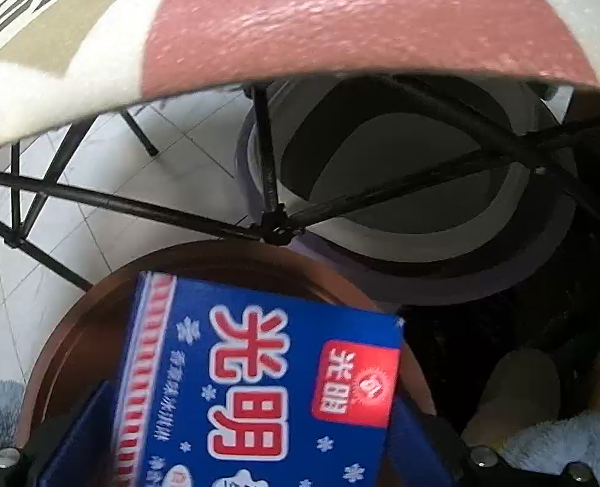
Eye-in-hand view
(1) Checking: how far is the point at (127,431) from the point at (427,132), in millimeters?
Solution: 630
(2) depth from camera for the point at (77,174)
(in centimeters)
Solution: 84.5
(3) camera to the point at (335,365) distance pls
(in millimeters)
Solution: 98
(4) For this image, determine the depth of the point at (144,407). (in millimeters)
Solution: 90
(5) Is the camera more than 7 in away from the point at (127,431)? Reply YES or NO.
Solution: NO.
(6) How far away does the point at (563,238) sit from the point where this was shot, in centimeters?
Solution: 34.1
